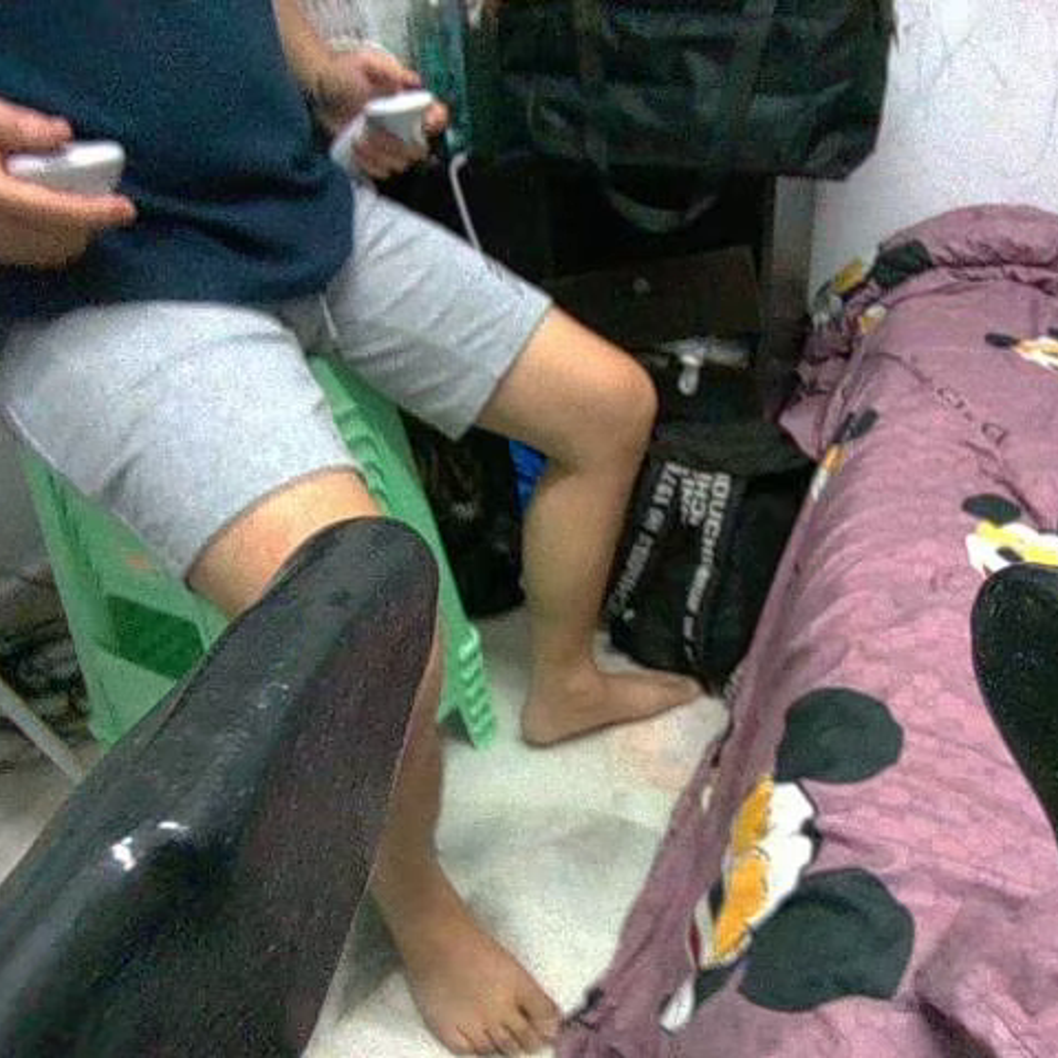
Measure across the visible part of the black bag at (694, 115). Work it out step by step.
Actual size ≈ 44.4 cm
Opposite edges: (503, 115), (880, 115)
Size in pixels = 880 - 503 = 377 px
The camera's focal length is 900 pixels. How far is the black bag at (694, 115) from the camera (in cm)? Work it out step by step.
Distance from the camera = focal length × actual size / size in pixels = 900 × 44.4 / 377 = 106.0 cm
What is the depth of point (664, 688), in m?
1.220
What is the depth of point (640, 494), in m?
1.222
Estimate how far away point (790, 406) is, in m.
1.384
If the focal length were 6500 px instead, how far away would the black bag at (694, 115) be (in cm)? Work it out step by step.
Distance from the camera = focal length × actual size / size in pixels = 6500 × 44.4 / 377 = 765.5 cm
